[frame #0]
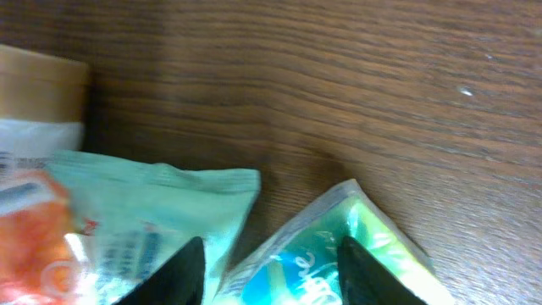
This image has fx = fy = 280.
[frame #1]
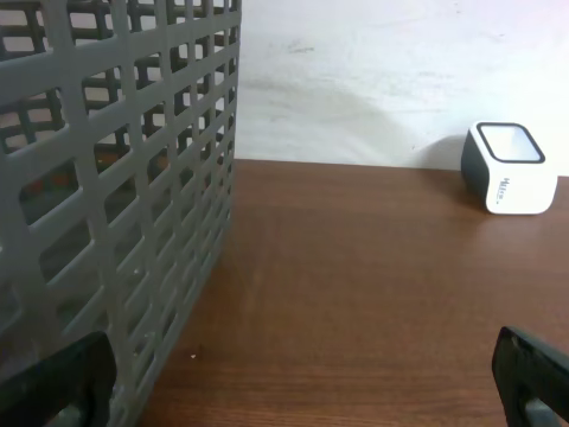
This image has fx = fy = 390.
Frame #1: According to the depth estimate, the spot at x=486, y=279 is thirty-eight centimetres from the camera.
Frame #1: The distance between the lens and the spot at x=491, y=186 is forty-eight centimetres.
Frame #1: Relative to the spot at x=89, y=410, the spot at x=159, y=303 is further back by fifteen centimetres.
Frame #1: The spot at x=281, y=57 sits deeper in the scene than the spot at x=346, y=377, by twenty-eight centimetres.
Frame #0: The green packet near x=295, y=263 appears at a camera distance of ten centimetres.
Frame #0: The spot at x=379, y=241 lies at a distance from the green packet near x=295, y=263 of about three centimetres.
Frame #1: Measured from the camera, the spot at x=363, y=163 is sixty-three centimetres away.
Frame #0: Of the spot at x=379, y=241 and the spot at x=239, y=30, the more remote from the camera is the spot at x=239, y=30.
